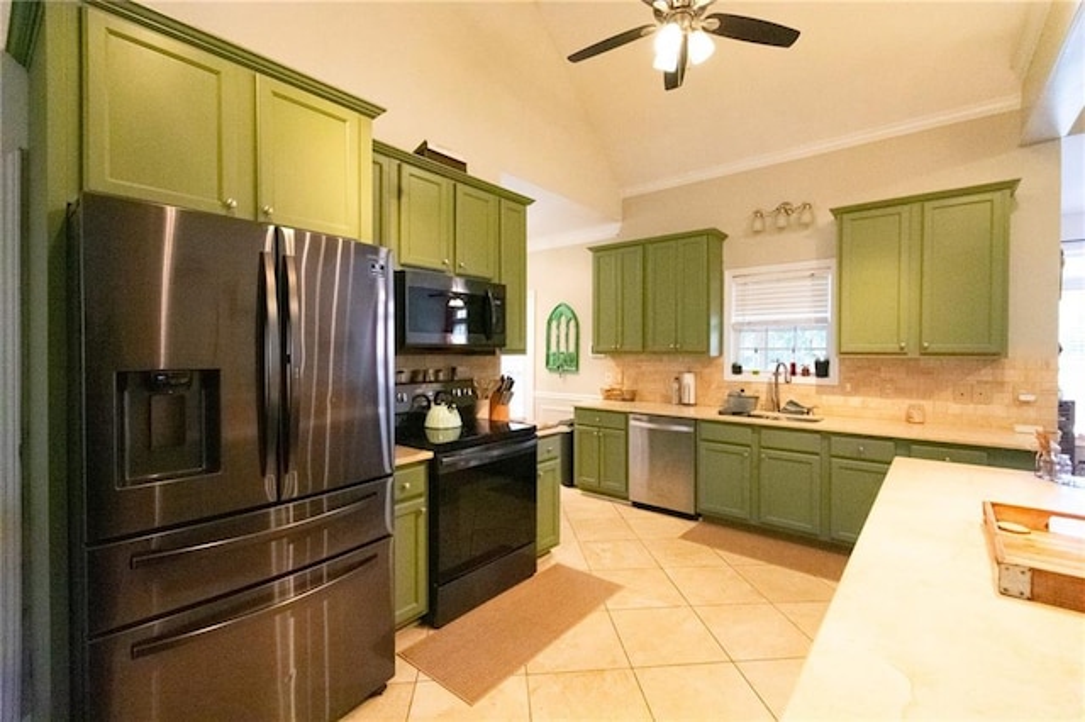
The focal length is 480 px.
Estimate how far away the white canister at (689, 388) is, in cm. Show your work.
Edges: (687, 372), (688, 405)
True span ≈ 33.1 cm
Span in pixels = √((688 − 687)² + (405 − 372)²) = 33 px
Depth = focal length × true span / span in pixels = 480 × 33.1 / 33 = 481.5 cm
